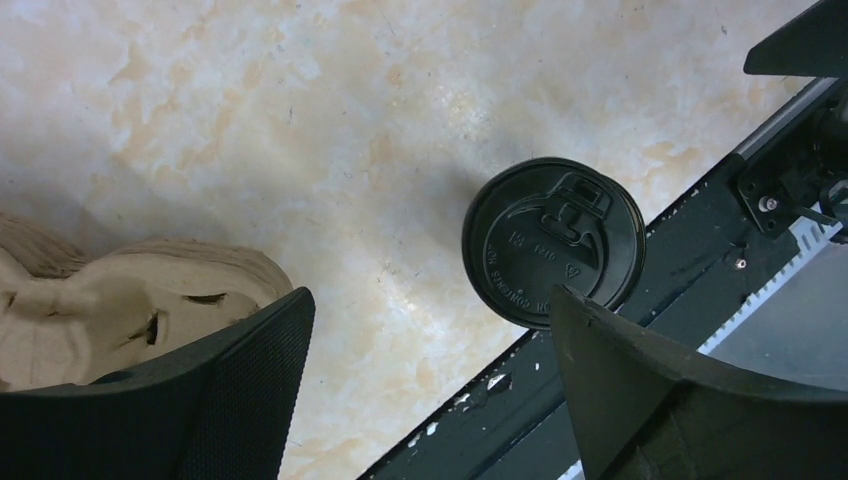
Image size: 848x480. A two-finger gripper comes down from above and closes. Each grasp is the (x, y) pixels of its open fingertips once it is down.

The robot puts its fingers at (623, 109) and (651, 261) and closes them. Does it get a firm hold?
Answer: No

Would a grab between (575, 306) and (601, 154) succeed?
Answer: Yes

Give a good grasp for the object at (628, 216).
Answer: [[539, 147], [581, 298]]

